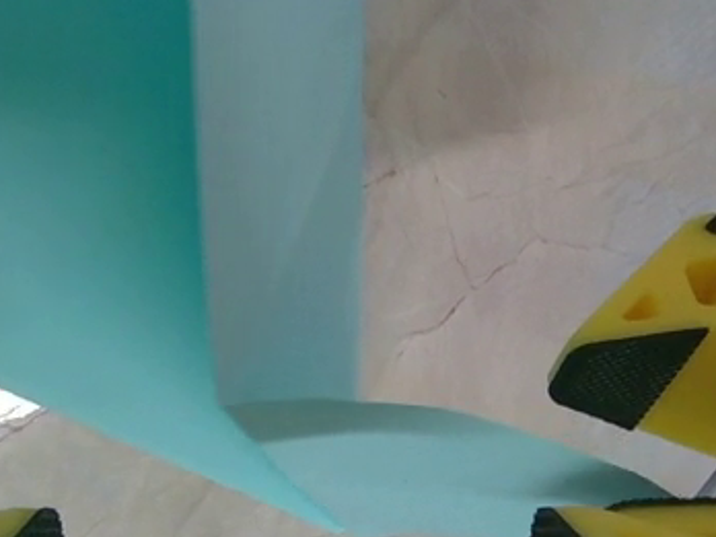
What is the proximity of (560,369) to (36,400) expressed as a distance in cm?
8.5

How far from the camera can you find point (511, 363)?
0.260m

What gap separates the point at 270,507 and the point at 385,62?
99mm

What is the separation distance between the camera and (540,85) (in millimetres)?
224

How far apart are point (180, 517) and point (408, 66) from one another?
0.104 metres

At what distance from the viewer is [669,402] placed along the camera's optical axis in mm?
147

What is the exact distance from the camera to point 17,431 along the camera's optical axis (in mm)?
120

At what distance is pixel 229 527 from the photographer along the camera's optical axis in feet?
0.554

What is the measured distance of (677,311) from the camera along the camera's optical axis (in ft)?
0.450

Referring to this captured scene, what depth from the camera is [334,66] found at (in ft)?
0.503

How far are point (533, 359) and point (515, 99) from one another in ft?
0.314

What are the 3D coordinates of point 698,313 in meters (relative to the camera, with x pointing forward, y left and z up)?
(0.136, -0.055, -0.007)

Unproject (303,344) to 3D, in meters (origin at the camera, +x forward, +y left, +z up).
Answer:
(0.170, 0.012, -0.016)

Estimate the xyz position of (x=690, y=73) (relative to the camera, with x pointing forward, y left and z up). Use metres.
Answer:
(0.320, -0.127, 0.076)

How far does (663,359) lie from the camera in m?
0.139

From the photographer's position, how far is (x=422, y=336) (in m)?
0.211

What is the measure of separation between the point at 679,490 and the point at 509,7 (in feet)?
1.322
